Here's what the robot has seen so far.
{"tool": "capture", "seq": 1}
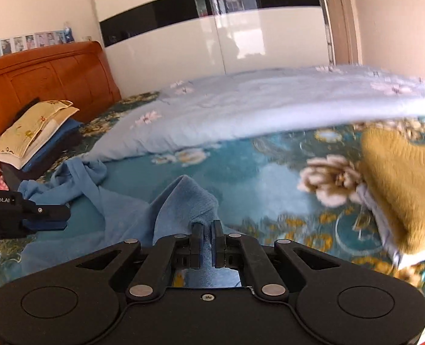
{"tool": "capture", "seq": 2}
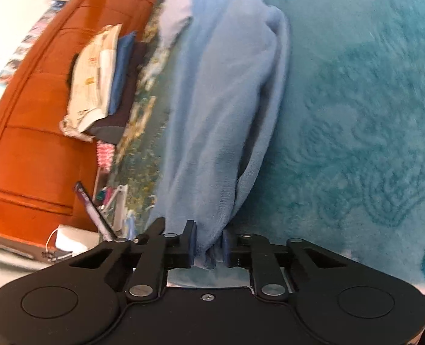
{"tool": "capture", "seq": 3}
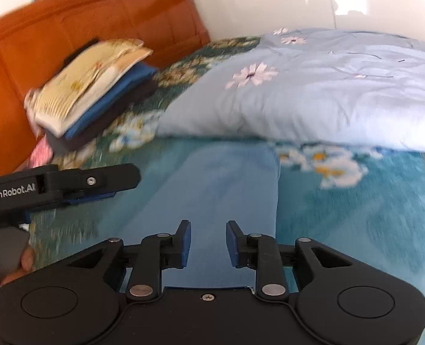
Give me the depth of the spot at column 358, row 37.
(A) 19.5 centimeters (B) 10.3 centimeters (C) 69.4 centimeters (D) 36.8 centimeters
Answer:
(C) 69.4 centimeters
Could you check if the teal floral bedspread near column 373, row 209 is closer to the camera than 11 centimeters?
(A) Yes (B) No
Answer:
(B) No
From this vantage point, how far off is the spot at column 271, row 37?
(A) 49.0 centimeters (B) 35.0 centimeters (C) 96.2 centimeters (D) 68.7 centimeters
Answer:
(C) 96.2 centimeters
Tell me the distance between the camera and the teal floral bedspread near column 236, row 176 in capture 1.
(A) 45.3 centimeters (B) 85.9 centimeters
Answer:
(A) 45.3 centimeters
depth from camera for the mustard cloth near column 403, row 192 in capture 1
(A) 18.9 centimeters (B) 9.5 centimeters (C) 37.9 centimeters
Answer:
(A) 18.9 centimeters
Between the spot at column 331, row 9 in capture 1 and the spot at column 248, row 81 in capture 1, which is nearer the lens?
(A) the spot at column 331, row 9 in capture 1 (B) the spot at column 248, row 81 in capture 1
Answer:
(B) the spot at column 248, row 81 in capture 1
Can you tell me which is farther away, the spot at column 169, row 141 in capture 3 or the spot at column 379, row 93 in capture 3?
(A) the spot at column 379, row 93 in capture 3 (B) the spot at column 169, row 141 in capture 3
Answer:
(B) the spot at column 169, row 141 in capture 3
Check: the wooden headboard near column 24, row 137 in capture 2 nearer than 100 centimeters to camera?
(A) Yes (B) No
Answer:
(A) Yes
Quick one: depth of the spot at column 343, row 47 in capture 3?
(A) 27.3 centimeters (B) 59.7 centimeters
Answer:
(B) 59.7 centimeters
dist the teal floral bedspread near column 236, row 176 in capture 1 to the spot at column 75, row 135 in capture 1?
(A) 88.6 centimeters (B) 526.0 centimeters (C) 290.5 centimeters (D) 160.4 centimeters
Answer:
(A) 88.6 centimeters
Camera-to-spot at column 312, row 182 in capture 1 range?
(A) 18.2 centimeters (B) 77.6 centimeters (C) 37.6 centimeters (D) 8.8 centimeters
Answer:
(C) 37.6 centimeters
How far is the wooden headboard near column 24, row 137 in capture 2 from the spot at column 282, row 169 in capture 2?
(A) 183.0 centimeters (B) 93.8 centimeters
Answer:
(B) 93.8 centimeters
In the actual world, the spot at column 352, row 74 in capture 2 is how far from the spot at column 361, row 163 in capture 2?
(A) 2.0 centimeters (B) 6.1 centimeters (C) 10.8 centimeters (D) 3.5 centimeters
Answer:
(B) 6.1 centimeters
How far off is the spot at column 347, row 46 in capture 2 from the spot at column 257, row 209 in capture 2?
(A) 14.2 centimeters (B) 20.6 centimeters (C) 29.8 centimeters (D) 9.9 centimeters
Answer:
(A) 14.2 centimeters
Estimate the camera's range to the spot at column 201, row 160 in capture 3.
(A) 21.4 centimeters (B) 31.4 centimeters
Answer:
(B) 31.4 centimeters
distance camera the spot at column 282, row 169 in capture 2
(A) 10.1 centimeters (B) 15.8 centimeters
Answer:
(B) 15.8 centimeters
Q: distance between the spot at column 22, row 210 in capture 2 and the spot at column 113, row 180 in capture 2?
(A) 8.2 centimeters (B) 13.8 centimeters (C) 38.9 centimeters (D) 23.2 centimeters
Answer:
(C) 38.9 centimeters
